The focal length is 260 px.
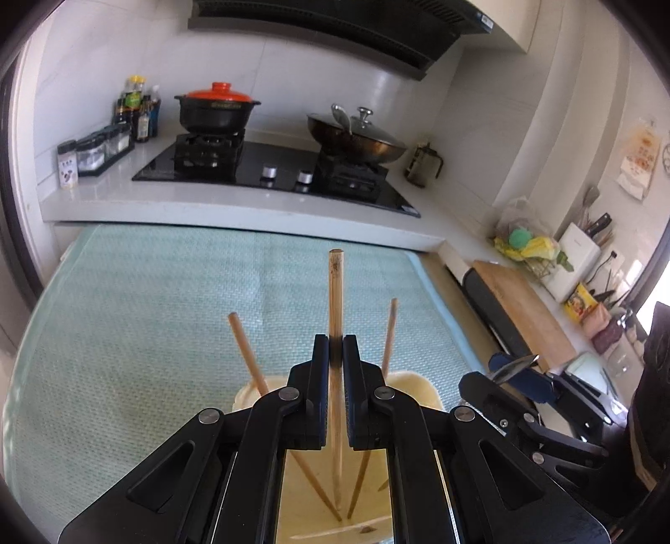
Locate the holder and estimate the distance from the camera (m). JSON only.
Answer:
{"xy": [422, 388], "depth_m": 0.197}

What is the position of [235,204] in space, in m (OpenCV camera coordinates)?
(-0.185, -0.138, 0.455)

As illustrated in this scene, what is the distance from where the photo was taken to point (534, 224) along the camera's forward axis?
636 mm

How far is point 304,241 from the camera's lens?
1.699 ft

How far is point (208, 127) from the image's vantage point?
529 millimetres

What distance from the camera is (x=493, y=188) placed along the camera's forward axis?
0.70 metres

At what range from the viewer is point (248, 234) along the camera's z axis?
0.48 meters

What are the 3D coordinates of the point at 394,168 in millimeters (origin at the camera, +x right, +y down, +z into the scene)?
(274, -485, 1065)

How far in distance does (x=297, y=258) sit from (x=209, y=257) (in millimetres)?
161

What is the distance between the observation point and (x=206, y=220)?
447 mm

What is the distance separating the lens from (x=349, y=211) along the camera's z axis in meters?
0.57

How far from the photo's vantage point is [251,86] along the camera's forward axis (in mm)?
719

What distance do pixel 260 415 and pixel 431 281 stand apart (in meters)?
0.56

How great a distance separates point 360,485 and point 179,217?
514 mm

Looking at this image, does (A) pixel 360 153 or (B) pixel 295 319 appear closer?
(B) pixel 295 319

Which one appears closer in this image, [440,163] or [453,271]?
[453,271]

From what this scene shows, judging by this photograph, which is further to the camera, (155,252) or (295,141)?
(295,141)

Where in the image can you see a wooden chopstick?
(335, 285)

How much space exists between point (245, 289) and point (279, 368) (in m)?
0.14
